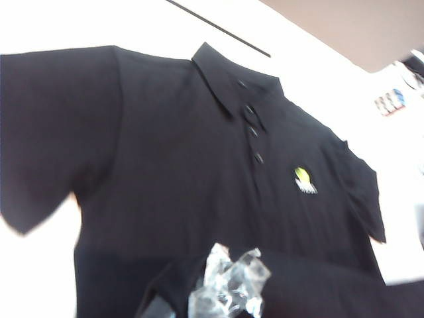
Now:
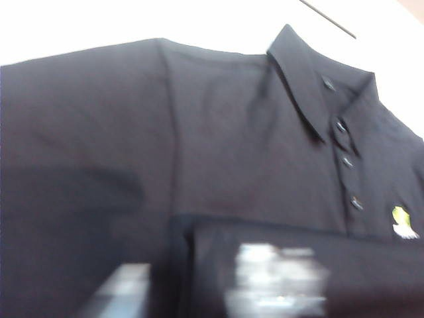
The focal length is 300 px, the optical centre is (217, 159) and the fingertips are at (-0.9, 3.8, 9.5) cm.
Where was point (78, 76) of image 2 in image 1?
[57, 66]
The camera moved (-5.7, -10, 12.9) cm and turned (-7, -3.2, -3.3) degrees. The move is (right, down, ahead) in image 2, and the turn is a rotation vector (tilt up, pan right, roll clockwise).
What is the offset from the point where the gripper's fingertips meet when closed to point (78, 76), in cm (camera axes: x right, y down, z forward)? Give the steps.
In image 1: (57, 66)
Lens distortion: small
With the camera's turn undone = (57, 66) rotated by (7, 3.2, 3.3) degrees = (78, 18)
Disparity in y = 18 - 76 = -58 px
Pixels from centre = 18 - 159 = -141 px
Depth = (focal length * move down - pixels from centre * move ahead) / disparity = (300 * (-10) - (-141) * 12.9) / (-58) = (-3000 - (-1818.9)) / (-58) = -1181.1 / (-58) = 20.4 cm
Right of the camera = (x - centre x) * depth / focal length = (78 - 217) * 20.4 / 300 = -9.5 cm
Down from the camera = (y - centre y) * depth / focal length = (76 - 159) * 20.4 / 300 = -5.6 cm
From the fingertips = (right, down, depth) - fingertips = (-9.5, -5.6, 20.4) - (-0.9, 3.8, 9.5) = (-8.6, -9.4, 10.9) cm
Is that point where the fingertips would close? no
